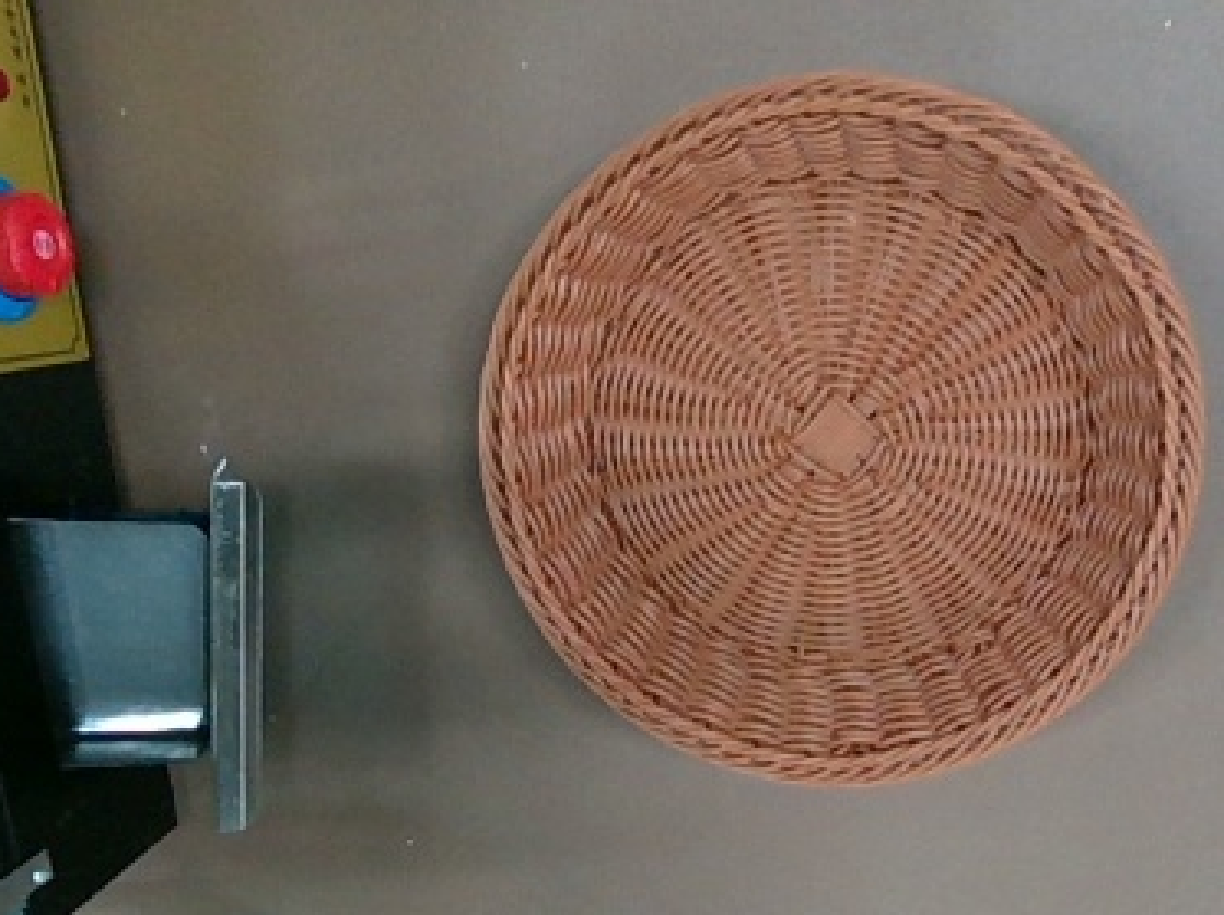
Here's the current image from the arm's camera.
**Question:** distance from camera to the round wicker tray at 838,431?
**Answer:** roughly 0.552 metres

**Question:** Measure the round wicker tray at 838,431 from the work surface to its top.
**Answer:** roughly 0.058 metres

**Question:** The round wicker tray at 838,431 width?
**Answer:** roughly 0.290 metres

